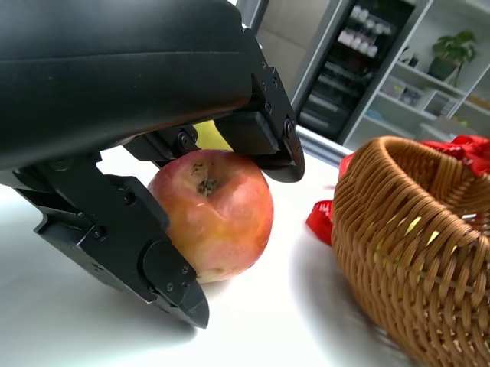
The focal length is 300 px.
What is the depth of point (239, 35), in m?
0.089
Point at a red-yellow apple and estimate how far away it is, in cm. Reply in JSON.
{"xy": [217, 215], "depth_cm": 12.5}
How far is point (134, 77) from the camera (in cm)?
6.3
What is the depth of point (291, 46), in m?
3.362
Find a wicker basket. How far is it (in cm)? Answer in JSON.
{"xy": [406, 229], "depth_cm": 14.9}
